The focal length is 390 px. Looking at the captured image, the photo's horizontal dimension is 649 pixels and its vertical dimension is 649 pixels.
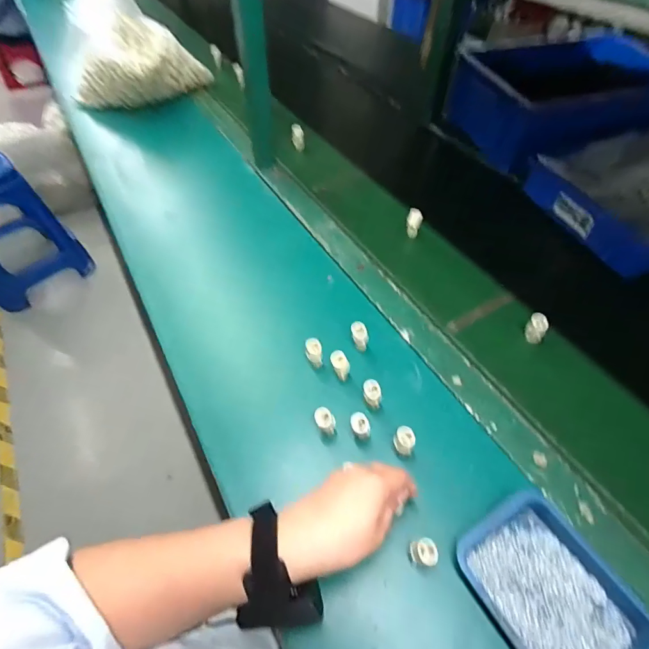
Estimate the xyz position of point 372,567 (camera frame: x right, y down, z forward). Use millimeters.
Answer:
(49, 248, 400)

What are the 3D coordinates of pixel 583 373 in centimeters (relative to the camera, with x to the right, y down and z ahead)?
(34.1, 6.4, 51.7)

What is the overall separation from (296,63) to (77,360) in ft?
5.16

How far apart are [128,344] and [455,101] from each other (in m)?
1.74

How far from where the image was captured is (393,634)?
1.211 ft

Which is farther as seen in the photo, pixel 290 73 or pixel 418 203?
pixel 290 73

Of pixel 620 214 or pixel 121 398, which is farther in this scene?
pixel 121 398

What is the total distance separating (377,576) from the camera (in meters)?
0.40

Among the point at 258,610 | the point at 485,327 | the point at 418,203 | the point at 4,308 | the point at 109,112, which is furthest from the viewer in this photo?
the point at 4,308

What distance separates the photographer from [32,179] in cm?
179.8

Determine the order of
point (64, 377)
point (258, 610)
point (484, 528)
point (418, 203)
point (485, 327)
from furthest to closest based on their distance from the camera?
1. point (64, 377)
2. point (418, 203)
3. point (485, 327)
4. point (484, 528)
5. point (258, 610)

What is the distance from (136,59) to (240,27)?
388mm

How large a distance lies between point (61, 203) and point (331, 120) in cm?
137.7

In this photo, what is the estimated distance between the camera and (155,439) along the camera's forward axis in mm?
1143

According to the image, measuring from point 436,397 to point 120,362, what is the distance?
1.82 meters

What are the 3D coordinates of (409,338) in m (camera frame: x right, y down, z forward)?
(0.122, 0.020, 0.561)

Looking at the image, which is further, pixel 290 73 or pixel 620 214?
pixel 290 73

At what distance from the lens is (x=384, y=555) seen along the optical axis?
405 millimetres

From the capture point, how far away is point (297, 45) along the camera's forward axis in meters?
1.48

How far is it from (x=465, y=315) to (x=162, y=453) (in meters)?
0.95

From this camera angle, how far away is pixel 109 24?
947 millimetres

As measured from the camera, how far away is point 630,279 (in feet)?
1.99

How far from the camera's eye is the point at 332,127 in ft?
5.52
